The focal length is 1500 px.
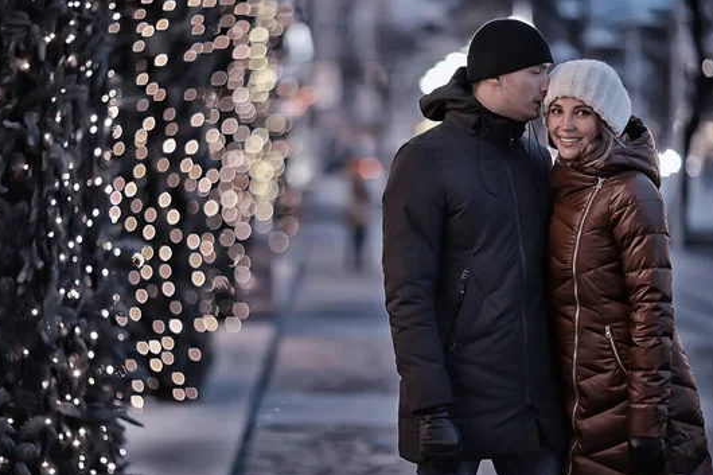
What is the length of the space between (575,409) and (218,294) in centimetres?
1079

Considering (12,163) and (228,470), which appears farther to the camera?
(228,470)

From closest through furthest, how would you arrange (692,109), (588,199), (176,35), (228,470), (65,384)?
(588,199) → (65,384) → (228,470) → (176,35) → (692,109)

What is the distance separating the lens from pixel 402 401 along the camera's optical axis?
15.4 feet

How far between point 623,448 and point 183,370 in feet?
22.7

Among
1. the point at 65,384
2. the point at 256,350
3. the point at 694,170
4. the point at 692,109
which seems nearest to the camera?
the point at 65,384

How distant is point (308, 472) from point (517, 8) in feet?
133

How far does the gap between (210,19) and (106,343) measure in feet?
17.3

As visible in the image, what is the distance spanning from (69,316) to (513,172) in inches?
73.7

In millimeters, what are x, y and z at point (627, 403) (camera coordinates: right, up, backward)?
(833, -509, -4607)

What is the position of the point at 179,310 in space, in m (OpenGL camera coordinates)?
(-1.31, -0.54, -11.11)

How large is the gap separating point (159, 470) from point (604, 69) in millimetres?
4978

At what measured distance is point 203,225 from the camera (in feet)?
39.1

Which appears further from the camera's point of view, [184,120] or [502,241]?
[184,120]

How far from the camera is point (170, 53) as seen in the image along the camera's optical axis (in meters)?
10.7

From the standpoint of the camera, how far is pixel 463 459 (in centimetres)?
466

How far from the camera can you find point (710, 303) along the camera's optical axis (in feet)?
63.6

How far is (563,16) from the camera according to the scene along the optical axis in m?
43.9

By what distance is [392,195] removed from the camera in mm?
4672

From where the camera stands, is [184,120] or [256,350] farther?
[256,350]

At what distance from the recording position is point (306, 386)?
40.8 feet

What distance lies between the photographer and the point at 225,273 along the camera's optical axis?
14.2 meters

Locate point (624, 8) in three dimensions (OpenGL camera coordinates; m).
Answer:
(5.70, 4.86, -31.87)
